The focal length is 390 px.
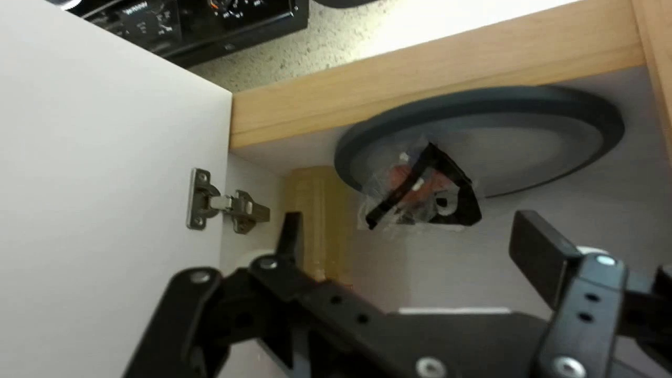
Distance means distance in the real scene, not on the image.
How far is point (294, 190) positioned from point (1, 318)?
316mm

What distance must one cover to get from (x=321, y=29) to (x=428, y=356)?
819mm

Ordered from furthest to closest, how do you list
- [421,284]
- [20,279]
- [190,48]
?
[190,48] → [421,284] → [20,279]

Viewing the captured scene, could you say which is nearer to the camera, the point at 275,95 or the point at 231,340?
the point at 231,340

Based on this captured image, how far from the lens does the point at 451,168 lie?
399 millimetres

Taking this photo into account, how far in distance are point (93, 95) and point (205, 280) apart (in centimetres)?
28.0

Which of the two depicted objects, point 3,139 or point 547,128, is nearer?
point 3,139

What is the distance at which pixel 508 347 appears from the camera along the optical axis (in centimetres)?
8.5

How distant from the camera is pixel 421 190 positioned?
393 millimetres

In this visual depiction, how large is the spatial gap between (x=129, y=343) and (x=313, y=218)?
239mm

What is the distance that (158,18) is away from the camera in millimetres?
827

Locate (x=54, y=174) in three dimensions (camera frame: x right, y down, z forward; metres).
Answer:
(-0.205, -0.012, 0.279)

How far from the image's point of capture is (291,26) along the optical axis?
28.55 inches

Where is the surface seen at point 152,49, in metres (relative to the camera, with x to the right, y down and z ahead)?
(-0.396, -0.301, 0.822)

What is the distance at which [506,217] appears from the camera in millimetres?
539

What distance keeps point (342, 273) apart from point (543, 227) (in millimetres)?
367

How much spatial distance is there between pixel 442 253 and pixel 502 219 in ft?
0.330

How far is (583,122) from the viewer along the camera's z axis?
0.327 meters

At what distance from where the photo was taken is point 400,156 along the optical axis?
1.316ft

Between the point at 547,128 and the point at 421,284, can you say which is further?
the point at 421,284

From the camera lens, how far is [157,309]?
0.095m

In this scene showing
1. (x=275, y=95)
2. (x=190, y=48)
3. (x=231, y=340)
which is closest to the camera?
(x=231, y=340)

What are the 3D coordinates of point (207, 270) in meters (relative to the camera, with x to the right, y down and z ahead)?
(-0.037, 0.023, 0.110)
